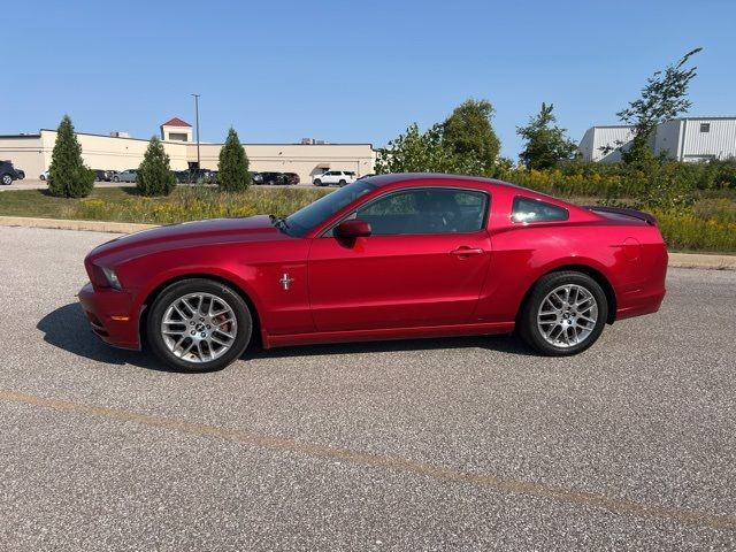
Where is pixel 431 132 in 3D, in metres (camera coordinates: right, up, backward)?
(1.46, 3.28, -12.77)

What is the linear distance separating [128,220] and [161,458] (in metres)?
12.2

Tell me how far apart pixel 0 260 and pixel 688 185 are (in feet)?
49.2

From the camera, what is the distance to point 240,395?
384 cm

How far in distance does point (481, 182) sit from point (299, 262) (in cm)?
171

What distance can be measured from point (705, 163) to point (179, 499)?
92.6 ft

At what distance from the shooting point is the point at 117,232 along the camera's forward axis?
41.2 ft

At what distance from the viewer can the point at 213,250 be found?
4148 mm

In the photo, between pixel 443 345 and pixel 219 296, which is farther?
pixel 443 345

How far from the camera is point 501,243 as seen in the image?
4.48 metres

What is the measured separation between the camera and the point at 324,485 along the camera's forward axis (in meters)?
2.79

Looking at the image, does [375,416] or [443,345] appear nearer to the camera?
[375,416]

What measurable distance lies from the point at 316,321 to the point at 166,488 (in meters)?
1.78

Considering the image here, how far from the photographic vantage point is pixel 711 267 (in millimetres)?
9016

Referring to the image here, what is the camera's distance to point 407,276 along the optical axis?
4324mm

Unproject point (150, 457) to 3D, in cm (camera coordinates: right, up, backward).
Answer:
(-118, -98, -303)

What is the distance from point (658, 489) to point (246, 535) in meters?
2.03

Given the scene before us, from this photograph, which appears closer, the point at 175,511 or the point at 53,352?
the point at 175,511

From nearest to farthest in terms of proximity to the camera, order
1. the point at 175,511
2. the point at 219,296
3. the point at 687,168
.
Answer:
the point at 175,511, the point at 219,296, the point at 687,168

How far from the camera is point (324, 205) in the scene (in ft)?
15.9

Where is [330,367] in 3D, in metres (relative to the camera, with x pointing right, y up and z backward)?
(-0.29, -0.72, -4.36)

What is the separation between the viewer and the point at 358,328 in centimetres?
437

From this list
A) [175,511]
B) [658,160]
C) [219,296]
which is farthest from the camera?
[658,160]
